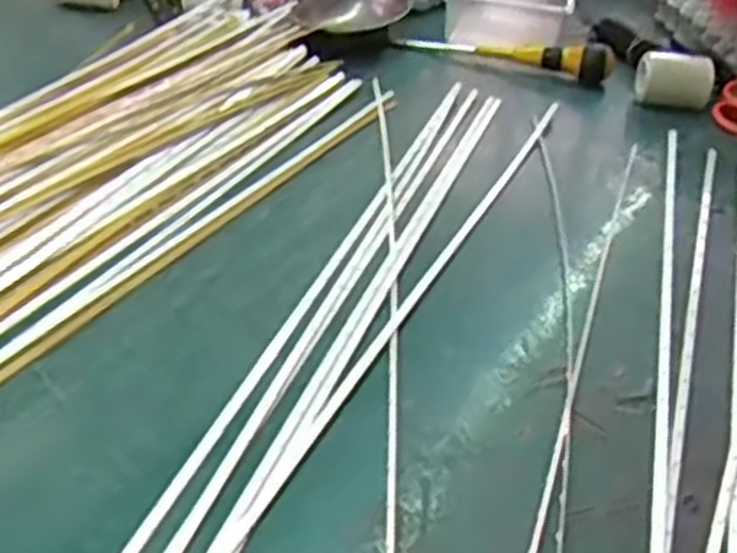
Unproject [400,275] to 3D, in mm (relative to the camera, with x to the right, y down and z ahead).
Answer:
(22, 0, 636)

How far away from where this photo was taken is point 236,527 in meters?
0.458

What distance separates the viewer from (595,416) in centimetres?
54.2

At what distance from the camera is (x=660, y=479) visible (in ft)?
1.651

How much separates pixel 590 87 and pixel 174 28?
0.422 metres

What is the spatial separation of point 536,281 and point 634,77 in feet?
1.288

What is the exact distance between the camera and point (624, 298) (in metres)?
0.628

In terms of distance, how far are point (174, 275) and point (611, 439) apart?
297mm

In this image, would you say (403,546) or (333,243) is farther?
(333,243)

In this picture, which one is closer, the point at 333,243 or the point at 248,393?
the point at 248,393

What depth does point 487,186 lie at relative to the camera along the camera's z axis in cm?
75.9

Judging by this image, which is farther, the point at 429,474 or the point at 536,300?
the point at 536,300

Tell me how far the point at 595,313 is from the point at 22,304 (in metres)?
0.356

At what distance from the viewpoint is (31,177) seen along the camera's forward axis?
655 mm

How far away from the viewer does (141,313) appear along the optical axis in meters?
0.588

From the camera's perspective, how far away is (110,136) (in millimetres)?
726

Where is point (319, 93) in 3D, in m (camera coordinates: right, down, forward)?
(-0.045, -0.167, 0.865)

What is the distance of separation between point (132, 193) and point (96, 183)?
0.026 m

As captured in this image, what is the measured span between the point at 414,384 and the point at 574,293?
14.1 centimetres

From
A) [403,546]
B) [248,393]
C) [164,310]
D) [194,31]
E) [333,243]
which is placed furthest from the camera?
[194,31]

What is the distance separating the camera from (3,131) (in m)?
0.728

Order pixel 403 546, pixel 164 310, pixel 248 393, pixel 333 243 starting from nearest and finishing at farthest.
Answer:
pixel 403 546, pixel 248 393, pixel 164 310, pixel 333 243

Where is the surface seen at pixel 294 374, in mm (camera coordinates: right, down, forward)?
(-42, 56, 545)
